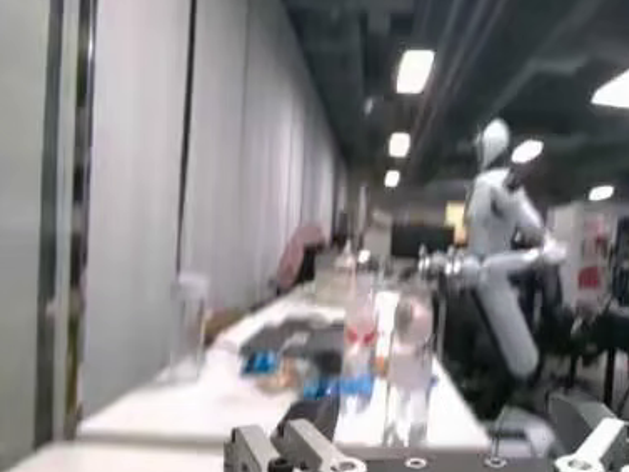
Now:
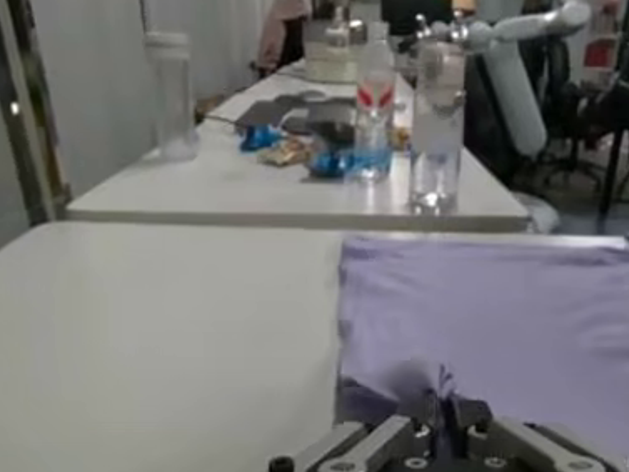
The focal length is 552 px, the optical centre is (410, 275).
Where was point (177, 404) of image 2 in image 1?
out of view
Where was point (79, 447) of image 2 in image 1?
out of view
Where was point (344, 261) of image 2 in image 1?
out of view
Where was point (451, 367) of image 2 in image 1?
out of view
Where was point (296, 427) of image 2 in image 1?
out of view
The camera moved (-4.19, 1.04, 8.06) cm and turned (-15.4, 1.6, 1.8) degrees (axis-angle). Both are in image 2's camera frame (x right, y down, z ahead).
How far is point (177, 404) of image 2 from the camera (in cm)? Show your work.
Match in image 1: out of view, so can't triangulate
Depth: about 34.4 cm
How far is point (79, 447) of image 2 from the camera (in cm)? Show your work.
Match in image 1: out of view, so can't triangulate
Depth: about 30.4 cm
